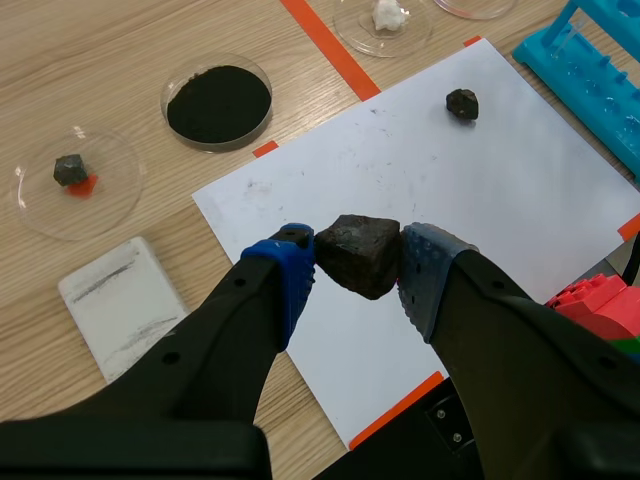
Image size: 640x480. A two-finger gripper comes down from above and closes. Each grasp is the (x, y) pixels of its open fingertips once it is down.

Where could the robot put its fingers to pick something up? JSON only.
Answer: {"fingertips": [[48, 195], [98, 154]]}

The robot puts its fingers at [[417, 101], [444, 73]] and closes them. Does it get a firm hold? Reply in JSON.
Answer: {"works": false, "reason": "misses"}

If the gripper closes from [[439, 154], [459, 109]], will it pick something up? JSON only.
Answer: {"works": false, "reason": "finger_hits_object"}

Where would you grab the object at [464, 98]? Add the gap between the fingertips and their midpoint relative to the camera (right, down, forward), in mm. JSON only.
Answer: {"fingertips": [[438, 96], [483, 123]], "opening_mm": 44, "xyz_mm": [115, -115, 327]}

